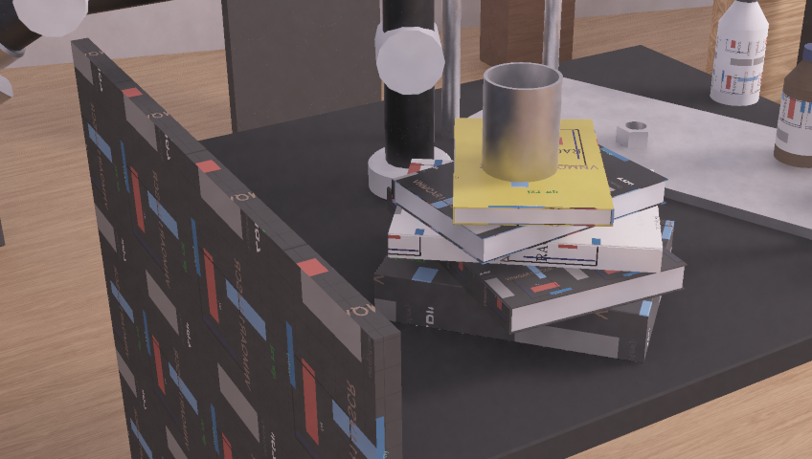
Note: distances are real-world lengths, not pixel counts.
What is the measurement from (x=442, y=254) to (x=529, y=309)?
0.322 feet

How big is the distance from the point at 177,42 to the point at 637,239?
2.760m

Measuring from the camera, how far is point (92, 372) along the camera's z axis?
2078 millimetres

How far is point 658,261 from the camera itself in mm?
991

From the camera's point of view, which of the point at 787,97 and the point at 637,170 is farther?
the point at 787,97

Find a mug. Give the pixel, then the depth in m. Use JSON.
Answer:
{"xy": [521, 121], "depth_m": 0.983}

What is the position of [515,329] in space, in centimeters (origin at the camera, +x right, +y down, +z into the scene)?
(8.9, 8.1, 96.2)

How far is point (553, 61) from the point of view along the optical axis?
157.7 cm

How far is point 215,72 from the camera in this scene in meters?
3.420

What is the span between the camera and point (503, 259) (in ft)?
3.313

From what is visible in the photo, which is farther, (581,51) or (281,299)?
(581,51)

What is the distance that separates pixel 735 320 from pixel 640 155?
339mm

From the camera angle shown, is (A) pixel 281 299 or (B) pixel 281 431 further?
(B) pixel 281 431

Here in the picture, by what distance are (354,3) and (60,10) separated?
5.445ft

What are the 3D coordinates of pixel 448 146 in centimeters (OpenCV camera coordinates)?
(5.1, -9.8, 141.2)

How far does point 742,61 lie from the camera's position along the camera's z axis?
1.491m

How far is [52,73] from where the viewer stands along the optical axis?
3426 mm

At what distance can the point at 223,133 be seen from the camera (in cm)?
302.0
